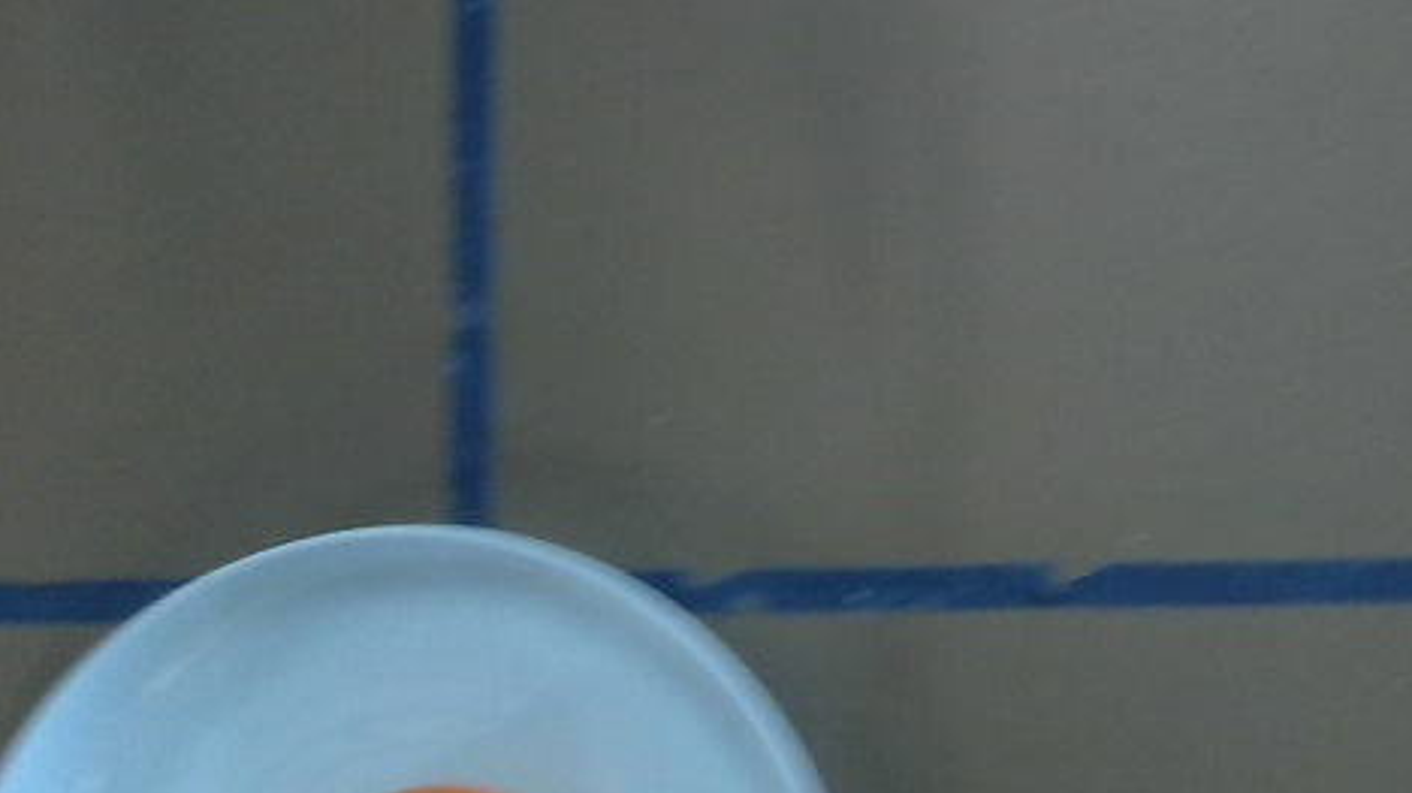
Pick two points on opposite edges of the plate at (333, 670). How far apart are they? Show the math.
Real size: about 18.1 cm
Opposite edges: (4, 755), (804, 755)
Apparent size = 804 - 4 = 800 px
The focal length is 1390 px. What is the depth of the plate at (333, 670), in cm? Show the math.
Distance from the camera = focal length * real size / apparent size = 1390 * 18.1 / 800 = 31.4 cm
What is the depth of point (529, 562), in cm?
31.7
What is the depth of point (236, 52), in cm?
33.2
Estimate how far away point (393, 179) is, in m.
0.33
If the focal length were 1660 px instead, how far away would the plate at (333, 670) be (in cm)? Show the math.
Distance from the camera = focal length * real size / apparent size = 1660 * 18.1 / 800 = 37.6 cm
